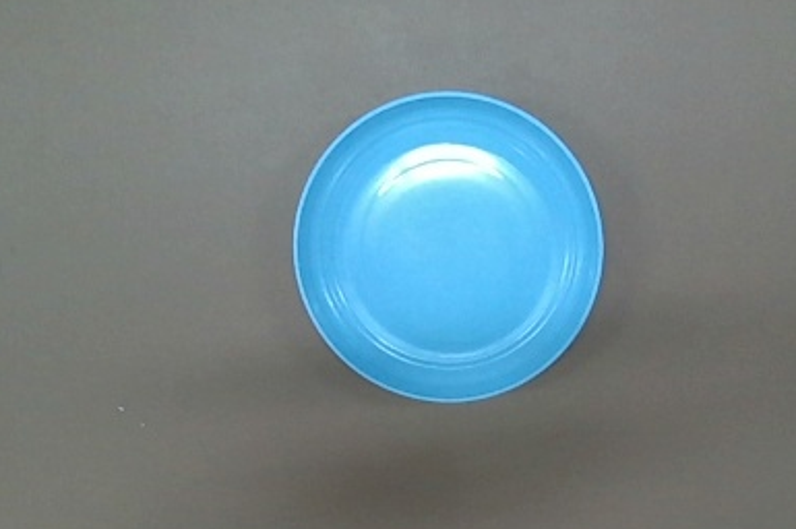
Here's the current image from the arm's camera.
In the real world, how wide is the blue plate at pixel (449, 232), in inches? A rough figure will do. 8
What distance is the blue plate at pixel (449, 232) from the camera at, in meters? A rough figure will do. 0.53
